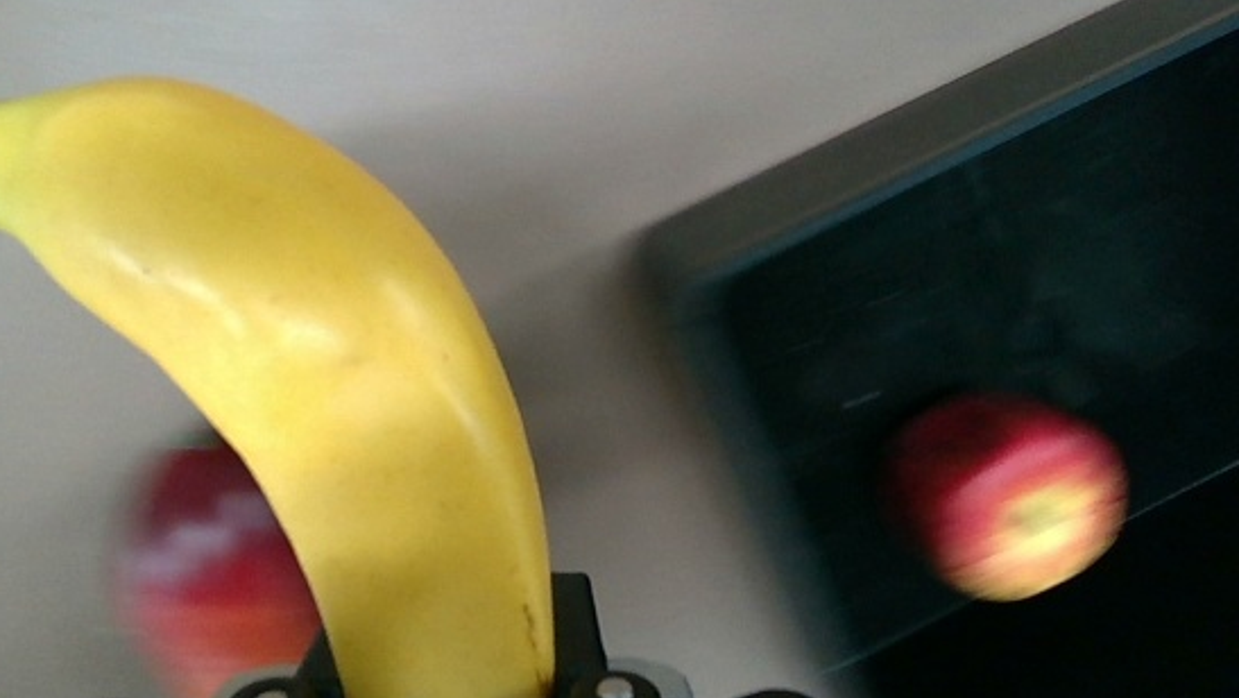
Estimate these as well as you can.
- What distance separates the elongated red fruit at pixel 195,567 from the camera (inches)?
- Its depth is about 10.9 inches.
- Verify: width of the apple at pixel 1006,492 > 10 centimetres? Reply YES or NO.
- NO
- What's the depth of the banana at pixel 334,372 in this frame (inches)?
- About 4.7 inches.
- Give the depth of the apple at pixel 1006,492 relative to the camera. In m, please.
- Around 0.309 metres.
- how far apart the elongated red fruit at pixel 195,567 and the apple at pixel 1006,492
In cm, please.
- About 27.8 centimetres.
